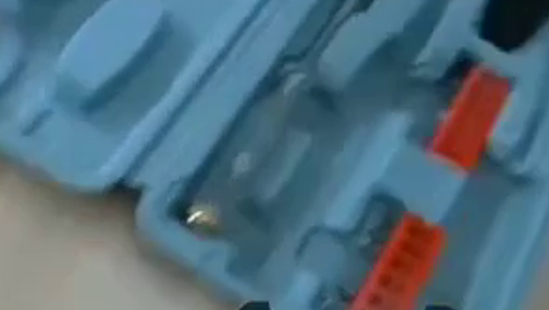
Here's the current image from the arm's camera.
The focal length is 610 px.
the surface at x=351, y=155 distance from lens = 22 centimetres.
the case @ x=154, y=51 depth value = 21 centimetres.
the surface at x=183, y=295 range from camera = 20 centimetres.
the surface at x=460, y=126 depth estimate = 22 centimetres.
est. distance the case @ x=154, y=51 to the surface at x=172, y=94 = 2 centimetres.
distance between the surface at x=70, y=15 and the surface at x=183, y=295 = 11 centimetres.
